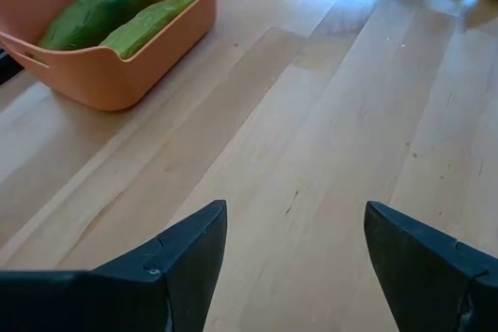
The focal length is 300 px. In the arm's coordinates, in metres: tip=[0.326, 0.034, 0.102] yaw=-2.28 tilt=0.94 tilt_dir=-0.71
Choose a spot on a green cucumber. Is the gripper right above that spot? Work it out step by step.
Green cucumber: pixel (133, 35)
Going straight down, the gripper lands at: (280, 288)
Error right in the picture ≈ -0.130 m
Error up in the picture ≈ 0.207 m
Picture right, in the arm's axes = (cos(yaw), sin(yaw)) = (cos(-2.28), sin(-2.28)) = (-0.651, -0.759)
Picture up, in the arm's axes = (-sin(yaw), cos(yaw)) = (0.759, -0.651)
Move = error right · picture right + error up · picture up = -0.130 · (-0.651, -0.759) + 0.207 · (0.759, -0.651) = (0.242, -0.036) m
Goal = tip + move = (0.326, 0.034) + (0.242, -0.036) = (0.568, -0.002) m
Length of the move = √(0.242² + (-0.036)²) = 0.245 m
Lined up (within 0.02 m)? 0.245 ≥ 0.02, so no
